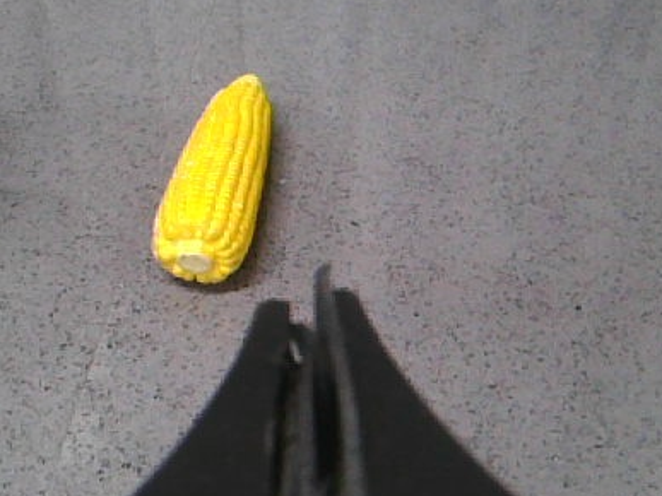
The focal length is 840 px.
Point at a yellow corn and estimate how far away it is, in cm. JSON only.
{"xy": [206, 214], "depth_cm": 41.8}
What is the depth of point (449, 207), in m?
0.495
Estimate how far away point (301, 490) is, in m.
0.089
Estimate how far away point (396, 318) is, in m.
0.422
